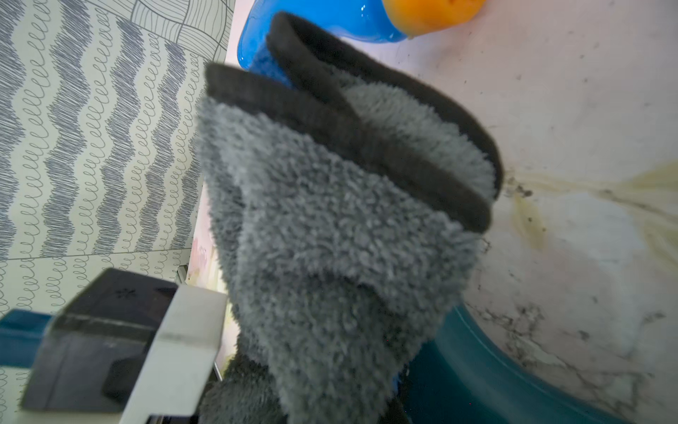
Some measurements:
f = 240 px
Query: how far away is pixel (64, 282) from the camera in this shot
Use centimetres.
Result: 39.3 centimetres or so.
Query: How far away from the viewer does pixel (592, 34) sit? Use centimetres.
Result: It's about 10.1 centimetres away.
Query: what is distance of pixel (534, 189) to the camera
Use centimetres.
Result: It's roughly 11.2 centimetres from the lens.
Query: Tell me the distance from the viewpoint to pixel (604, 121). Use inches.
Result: 3.8 inches or so.
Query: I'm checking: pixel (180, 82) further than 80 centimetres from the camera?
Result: No
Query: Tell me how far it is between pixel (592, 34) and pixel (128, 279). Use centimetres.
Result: About 20.9 centimetres, straight-line.
